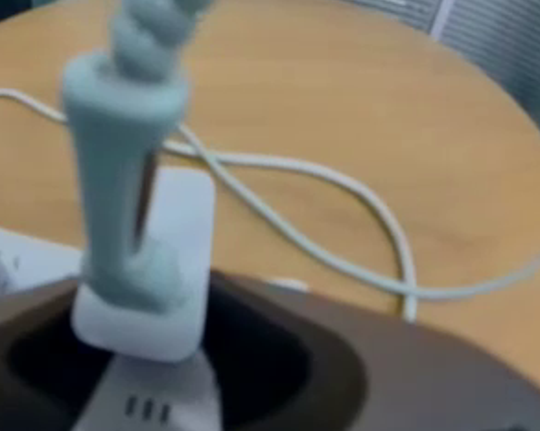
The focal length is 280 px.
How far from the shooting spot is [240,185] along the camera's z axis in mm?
186

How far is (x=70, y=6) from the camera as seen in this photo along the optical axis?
0.362m

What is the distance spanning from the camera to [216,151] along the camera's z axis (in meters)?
0.199

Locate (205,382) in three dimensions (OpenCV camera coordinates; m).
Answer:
(-0.020, 0.063, 0.101)

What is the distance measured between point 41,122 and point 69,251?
15.2cm

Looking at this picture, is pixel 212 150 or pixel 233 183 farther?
pixel 212 150

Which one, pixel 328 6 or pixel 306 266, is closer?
pixel 306 266

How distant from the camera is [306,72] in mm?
302

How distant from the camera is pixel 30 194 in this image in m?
0.137

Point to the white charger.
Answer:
(146,262)

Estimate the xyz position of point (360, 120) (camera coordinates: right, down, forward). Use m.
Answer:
(0.089, -0.085, 0.266)

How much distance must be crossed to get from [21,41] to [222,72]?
340mm

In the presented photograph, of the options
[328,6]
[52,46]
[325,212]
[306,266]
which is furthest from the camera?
[328,6]

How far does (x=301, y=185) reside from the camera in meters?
0.201

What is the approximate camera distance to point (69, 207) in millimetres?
142

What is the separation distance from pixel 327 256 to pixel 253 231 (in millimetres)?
45

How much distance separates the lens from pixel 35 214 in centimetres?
13.2
